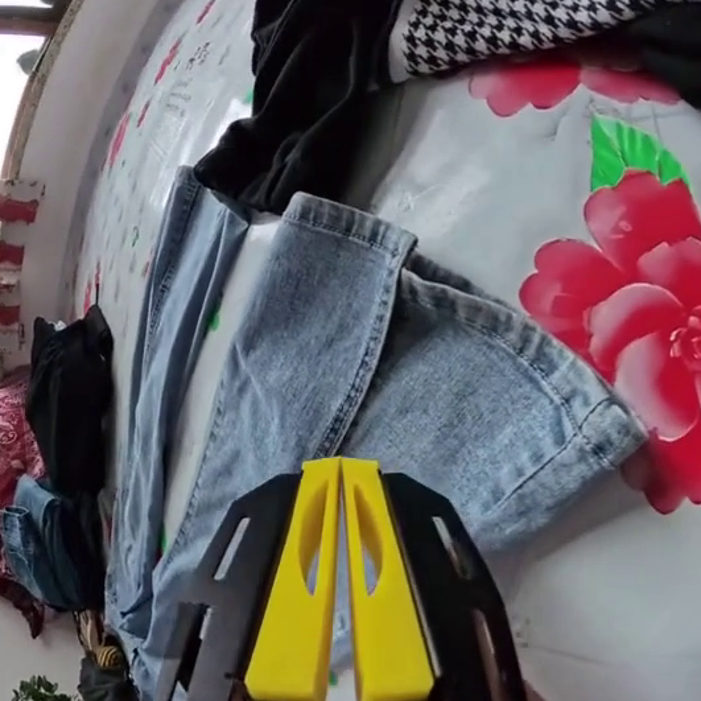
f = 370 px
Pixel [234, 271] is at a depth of 32.3 cm.
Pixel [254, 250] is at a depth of 30.3 cm.
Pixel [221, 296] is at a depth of 33.4 cm.
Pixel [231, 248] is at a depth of 32.5 cm.
